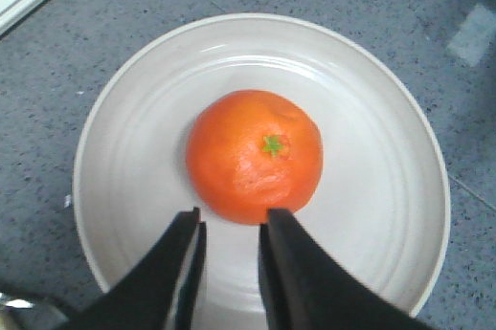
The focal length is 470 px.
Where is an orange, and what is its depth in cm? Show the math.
Position in the image: (255, 144)
Endpoints: (186, 156), (322, 156)
Apparent size = 322 - 186 = 136 px
Physical size: about 6.7 cm
Distance from the camera = focal length * physical size / apparent size = 470 * 6.7 / 136 = 23.2 cm
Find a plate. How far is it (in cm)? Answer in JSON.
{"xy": [378, 209], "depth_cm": 27.4}
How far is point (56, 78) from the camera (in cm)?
27.8
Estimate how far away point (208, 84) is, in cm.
28.9
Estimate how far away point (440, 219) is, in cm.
25.7
